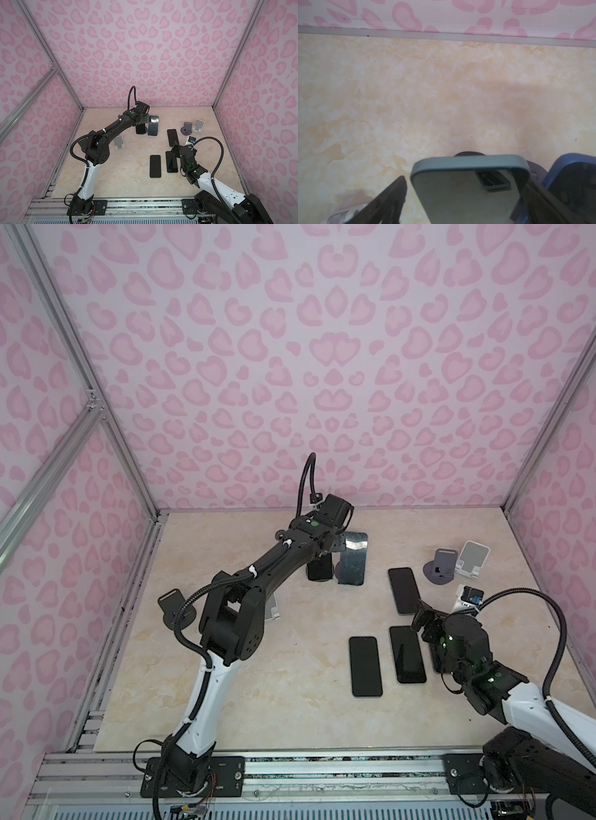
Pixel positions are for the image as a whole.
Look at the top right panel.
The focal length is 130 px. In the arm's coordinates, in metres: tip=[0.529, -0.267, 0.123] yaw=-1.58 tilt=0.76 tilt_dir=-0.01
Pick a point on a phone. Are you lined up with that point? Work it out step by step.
Phone: pixel (463, 194)
Spot straight below the gripper: (462, 184)
Error right in the image ≈ 0.001 m
Error up in the image ≈ -0.003 m
Image right, in the arm's axes = (cos(yaw), sin(yaw)) = (cos(-1.58), sin(-1.58)) = (-0.009, -1.000)
Image up, in the arm's axes = (-sin(yaw), cos(yaw)) = (1.000, -0.009)
Move = error right × image right + error up × image up = 0.001 × (-0.009, -1.000) + (-0.003) × (1.000, -0.009) = (-0.003, -0.001) m
Target = tip + move = (0.529, -0.267) + (-0.003, -0.001) = (0.526, -0.268) m
Distance to move = √((-0.003)² + (-0.001)²) = 0.003 m
Lined up (within 0.02 m)? 0.003 < 0.02, so yes
